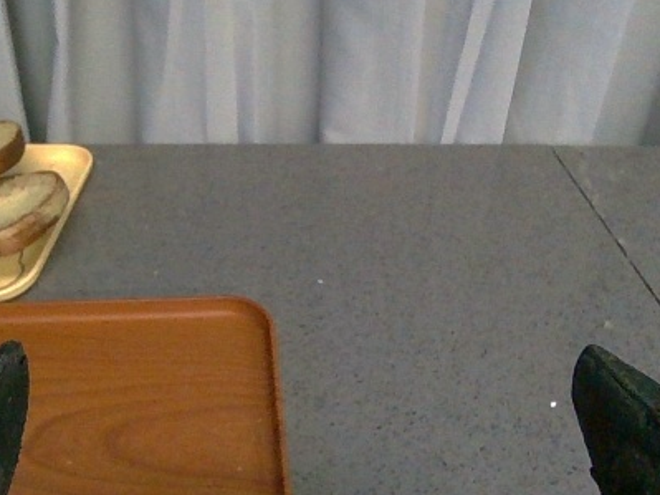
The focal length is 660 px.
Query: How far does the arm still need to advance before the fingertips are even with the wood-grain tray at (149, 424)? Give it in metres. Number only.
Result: 0.197
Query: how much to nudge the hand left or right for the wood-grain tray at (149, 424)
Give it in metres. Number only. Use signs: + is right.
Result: -0.066
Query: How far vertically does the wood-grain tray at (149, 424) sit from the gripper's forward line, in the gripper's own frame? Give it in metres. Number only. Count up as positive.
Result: -0.230
